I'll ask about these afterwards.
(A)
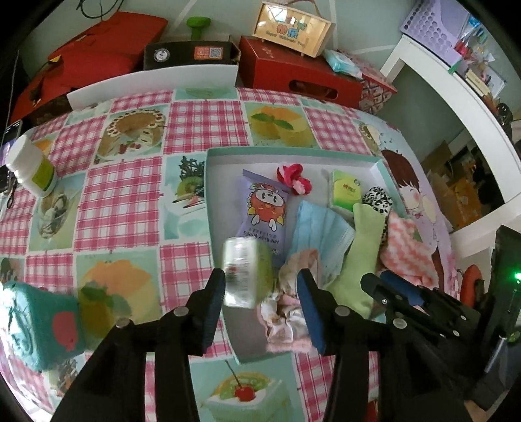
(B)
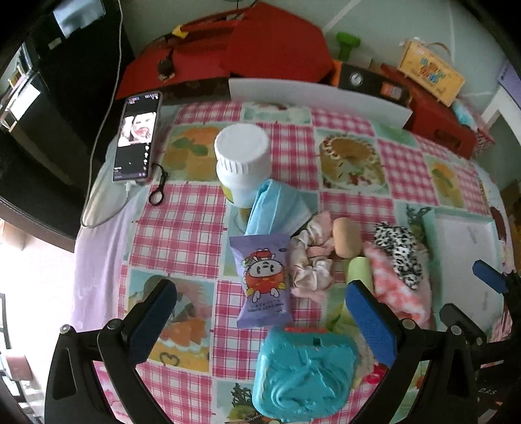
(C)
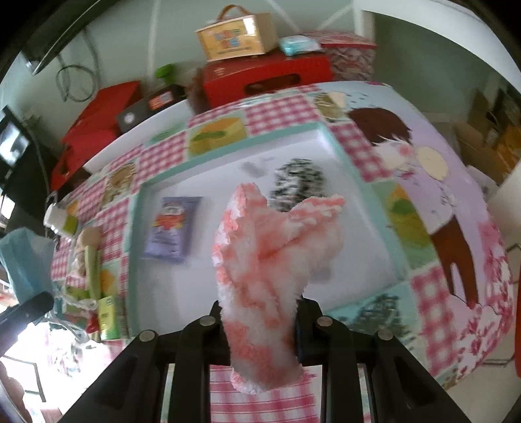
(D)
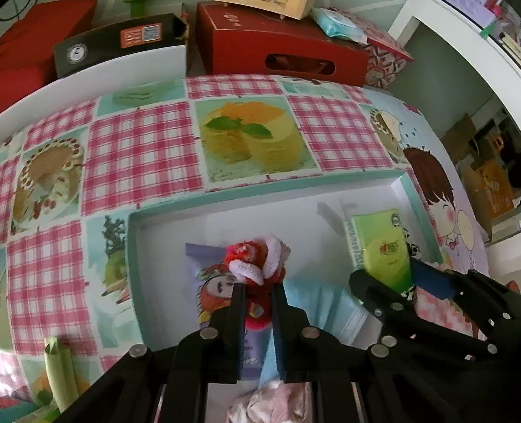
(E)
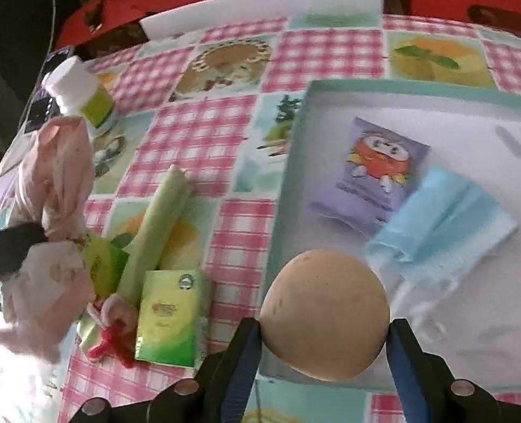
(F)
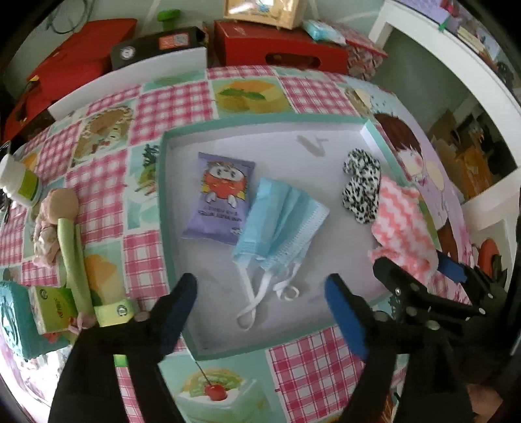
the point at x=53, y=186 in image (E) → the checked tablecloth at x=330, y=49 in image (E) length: 0.318 metres
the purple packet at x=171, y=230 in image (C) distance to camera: 0.233 metres
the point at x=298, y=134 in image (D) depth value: 0.251 metres
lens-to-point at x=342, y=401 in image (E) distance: 0.159 metres
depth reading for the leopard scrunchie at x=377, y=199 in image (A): 0.245 metres
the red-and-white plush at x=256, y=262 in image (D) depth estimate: 0.109 metres
